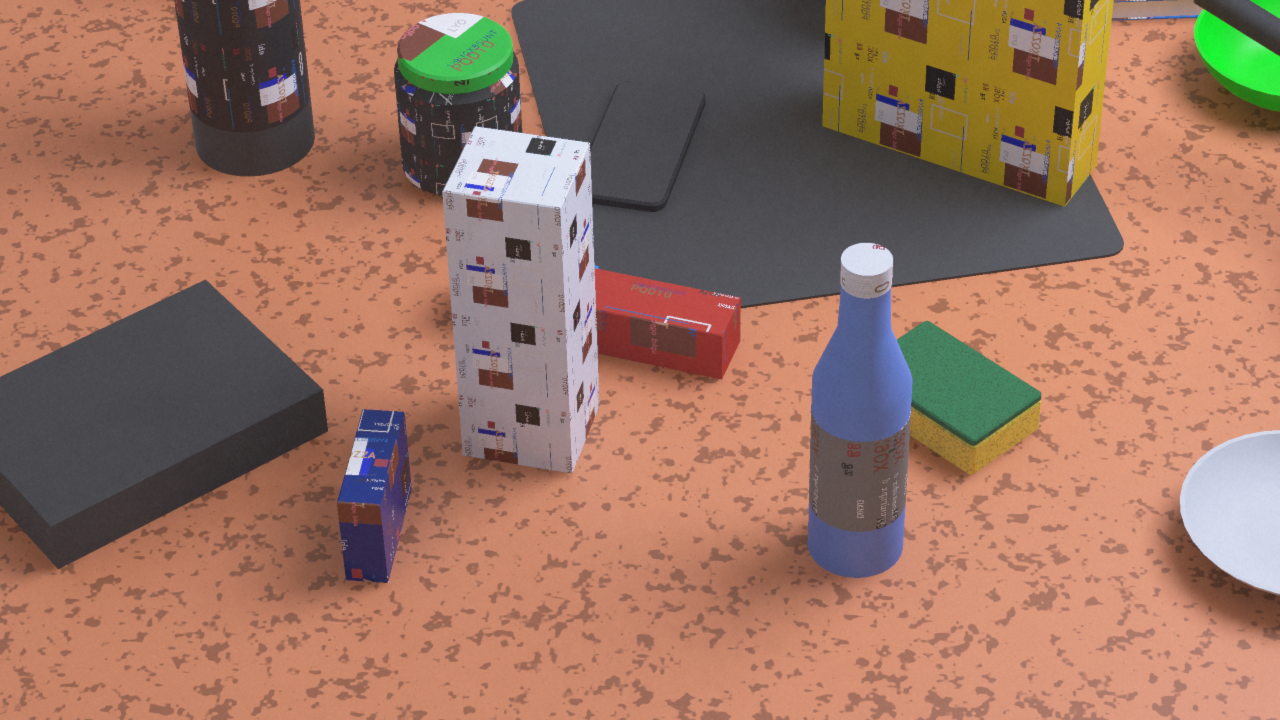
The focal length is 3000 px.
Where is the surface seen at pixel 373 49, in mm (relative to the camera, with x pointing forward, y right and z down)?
(2300, -204, -238)

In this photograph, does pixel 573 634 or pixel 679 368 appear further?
pixel 679 368

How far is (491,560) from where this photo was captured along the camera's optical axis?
1.88 meters

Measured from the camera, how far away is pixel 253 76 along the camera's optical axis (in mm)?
2126

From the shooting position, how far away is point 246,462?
6.362ft

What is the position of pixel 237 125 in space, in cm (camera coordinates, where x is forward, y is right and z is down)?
(215.2, -28.8, -16.8)

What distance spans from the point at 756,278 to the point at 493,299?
28.3 cm

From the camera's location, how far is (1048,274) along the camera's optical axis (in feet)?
6.83

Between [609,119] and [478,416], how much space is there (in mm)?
363

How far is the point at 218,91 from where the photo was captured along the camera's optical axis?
2135mm

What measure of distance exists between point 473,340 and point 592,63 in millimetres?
452

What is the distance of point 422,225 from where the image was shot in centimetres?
213.6

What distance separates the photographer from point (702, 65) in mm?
2272

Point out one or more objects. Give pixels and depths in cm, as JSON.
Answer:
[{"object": "phone", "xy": [643, 144], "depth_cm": 218.6}, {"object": "jar", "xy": [452, 91], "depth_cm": 209.3}]

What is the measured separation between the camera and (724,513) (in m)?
1.91

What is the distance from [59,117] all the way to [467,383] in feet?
1.65

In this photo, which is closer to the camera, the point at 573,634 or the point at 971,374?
the point at 573,634
